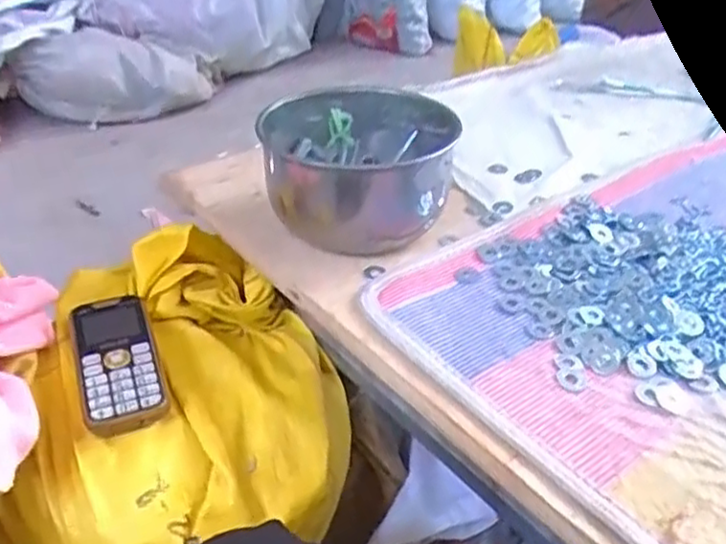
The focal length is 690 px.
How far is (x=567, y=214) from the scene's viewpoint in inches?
24.73

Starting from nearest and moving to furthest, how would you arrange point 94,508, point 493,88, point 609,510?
point 609,510, point 94,508, point 493,88

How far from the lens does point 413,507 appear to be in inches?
22.49

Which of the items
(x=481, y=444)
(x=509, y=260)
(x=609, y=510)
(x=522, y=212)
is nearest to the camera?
(x=609, y=510)

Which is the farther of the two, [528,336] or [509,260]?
[509,260]

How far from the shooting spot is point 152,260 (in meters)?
0.602

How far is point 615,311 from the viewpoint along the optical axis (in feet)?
1.641

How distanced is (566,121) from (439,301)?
428 mm

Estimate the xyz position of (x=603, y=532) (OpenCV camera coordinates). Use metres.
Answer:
(0.126, 0.137, 0.360)

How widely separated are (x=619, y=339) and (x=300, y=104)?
1.170 feet

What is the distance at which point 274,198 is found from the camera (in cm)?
62.4

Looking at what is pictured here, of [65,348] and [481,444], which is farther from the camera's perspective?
[65,348]

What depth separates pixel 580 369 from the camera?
0.457 metres

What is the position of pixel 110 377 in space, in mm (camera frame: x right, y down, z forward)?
(-185, 78, 504)

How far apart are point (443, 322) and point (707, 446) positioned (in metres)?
0.183

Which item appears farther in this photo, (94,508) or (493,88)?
(493,88)

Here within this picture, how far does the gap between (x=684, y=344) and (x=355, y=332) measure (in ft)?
0.745

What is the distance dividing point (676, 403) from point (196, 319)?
0.381 meters

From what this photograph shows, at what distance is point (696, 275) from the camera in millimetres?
530

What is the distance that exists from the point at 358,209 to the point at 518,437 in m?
0.247

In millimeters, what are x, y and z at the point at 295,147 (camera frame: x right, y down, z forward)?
(-65, -121, 665)

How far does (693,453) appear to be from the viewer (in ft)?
1.319

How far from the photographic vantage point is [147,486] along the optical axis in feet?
1.512
